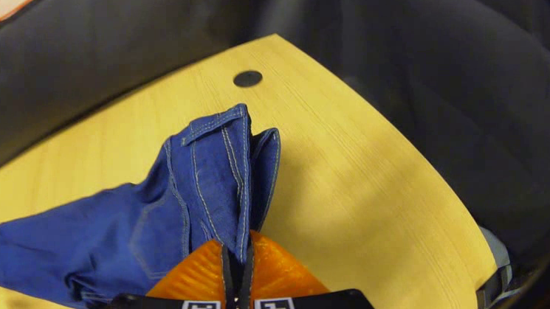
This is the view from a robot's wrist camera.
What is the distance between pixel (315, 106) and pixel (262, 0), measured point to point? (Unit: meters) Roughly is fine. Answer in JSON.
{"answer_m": 0.31}

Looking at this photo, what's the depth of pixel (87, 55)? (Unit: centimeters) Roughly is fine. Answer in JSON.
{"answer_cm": 30}

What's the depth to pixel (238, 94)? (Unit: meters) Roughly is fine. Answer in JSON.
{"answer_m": 0.33}

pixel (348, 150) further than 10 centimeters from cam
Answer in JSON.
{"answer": true}

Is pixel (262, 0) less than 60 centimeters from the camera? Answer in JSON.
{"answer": true}

